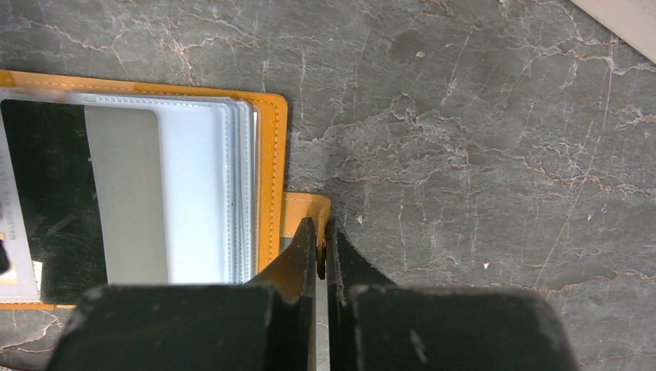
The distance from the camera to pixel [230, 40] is 5 inches.
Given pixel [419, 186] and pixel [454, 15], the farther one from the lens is pixel [419, 186].
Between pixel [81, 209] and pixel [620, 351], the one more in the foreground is pixel [81, 209].
